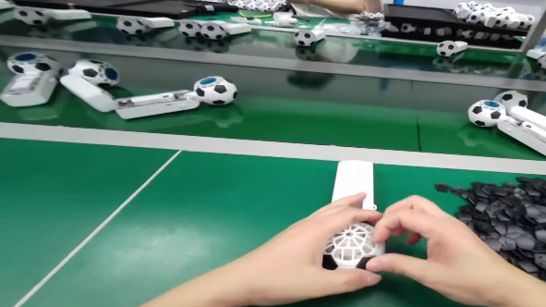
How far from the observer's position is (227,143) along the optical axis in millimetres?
459

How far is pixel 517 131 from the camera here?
1.249ft

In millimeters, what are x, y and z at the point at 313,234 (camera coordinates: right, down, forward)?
(31, 83, 231)

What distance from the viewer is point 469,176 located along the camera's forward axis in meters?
0.338

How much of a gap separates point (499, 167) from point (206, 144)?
0.409 metres

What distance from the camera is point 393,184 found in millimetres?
354

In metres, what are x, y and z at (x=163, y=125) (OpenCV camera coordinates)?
(-0.171, -0.064, 0.581)

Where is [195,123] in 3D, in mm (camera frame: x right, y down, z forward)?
(-128, -72, 593)

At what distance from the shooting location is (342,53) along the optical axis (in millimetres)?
1475

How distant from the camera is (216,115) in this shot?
59.3cm

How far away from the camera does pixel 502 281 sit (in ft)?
0.525

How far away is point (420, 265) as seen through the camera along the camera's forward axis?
19.6 centimetres

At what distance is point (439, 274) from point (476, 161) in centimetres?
23.7

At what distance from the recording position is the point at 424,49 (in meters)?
0.991
